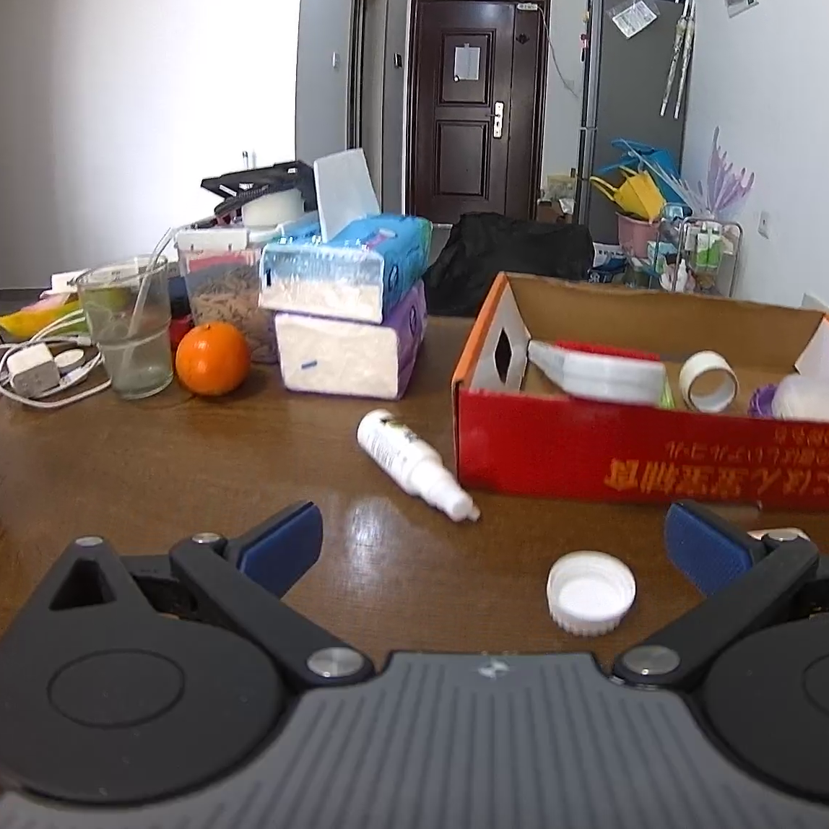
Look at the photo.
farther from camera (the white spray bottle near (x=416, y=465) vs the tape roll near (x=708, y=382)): the tape roll
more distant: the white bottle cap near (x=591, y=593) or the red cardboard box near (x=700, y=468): the red cardboard box
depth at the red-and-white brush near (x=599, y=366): 26.4 centimeters
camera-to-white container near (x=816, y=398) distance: 33.2 centimeters
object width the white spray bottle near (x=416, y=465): 3.0 centimeters
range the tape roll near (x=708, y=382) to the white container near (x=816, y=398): 9.9 centimeters
